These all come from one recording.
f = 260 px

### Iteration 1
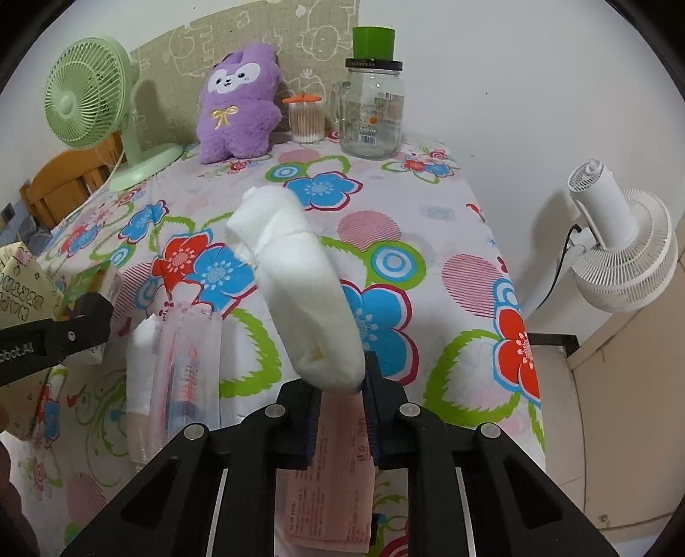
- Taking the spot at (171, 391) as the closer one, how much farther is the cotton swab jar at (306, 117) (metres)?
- 0.229 metres
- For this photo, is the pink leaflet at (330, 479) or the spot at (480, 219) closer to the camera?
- the pink leaflet at (330, 479)
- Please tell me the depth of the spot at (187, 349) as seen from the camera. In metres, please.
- 0.127 metres
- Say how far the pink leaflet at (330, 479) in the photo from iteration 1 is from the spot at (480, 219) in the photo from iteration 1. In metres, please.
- 0.260 metres

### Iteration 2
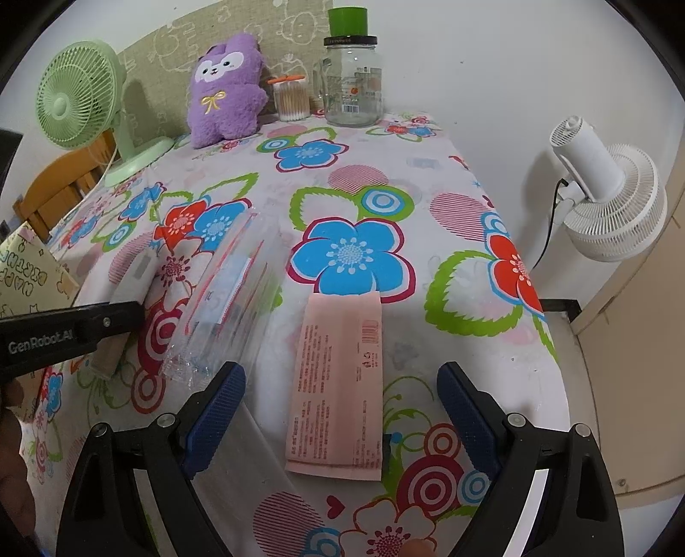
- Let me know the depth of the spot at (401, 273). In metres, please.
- 0.154 metres
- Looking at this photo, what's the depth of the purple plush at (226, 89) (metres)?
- 0.280 metres
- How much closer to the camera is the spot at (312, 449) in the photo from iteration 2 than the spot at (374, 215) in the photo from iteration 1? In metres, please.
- 0.140 metres
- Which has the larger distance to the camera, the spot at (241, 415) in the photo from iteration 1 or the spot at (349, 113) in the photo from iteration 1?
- the spot at (349, 113) in the photo from iteration 1
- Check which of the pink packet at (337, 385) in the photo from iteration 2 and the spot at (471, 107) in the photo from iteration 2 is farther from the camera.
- the spot at (471, 107) in the photo from iteration 2
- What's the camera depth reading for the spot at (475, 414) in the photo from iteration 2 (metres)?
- 0.074 metres
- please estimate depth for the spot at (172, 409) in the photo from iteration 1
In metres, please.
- 0.100 metres
